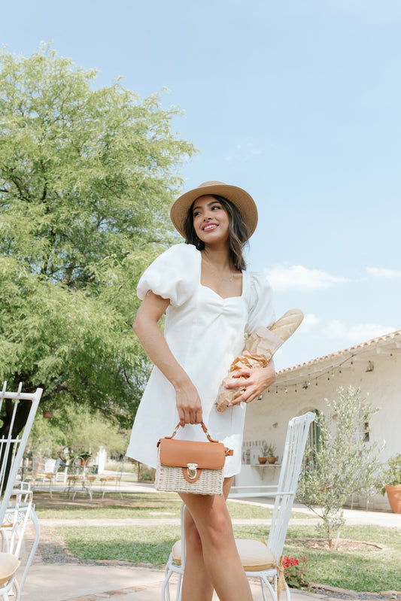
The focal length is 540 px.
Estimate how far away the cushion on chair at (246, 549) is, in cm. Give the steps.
Opposite edges: (172, 550), (276, 558)
Physical span ≈ 34.1 cm
Apparent span = sqrt((276 - 172)^2 + (558 - 550)^2) = 104 px
Depth = focal length * physical span / apparent span = 540 * 34.1 / 104 = 177.1 cm
